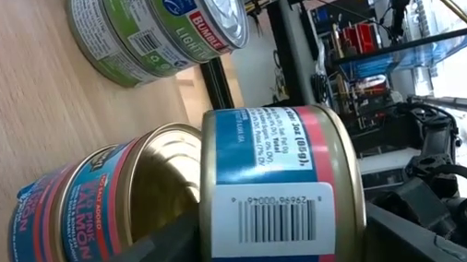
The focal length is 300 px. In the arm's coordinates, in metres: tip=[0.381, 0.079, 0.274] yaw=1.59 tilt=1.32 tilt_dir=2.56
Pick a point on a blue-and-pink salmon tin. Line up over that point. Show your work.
Blue-and-pink salmon tin: at (281, 201)
Spot straight below the gripper: (44, 250)
Offset right in the image: about -0.027 m (measured in the arm's xy plane; from this camera angle, the point appears right of the landing spot)
Offset up in the image: about -0.009 m (measured in the arm's xy plane; from this camera angle, the point appears above the landing spot)
Image right, in the arm's axes = (cos(yaw), sin(yaw)) = (cos(1.59), sin(1.59)) = (-0.019, 1.000)
Image up, in the arm's axes = (-sin(yaw), cos(yaw)) = (-1.000, -0.019)
Move = offset right * image right + offset up * image up = -0.027 * (-0.019, 1.000) + (-0.009) * (-1.000, -0.019) = (0.010, -0.027) m
New position = tip + move = (0.381, 0.079) + (0.010, -0.027) = (0.391, 0.052) m
Length of the move = sqrt(0.010^2 + (-0.027)^2) = 0.029 m
Lined up before the move (within 0.02 m)? 0.029 >= 0.02, so no
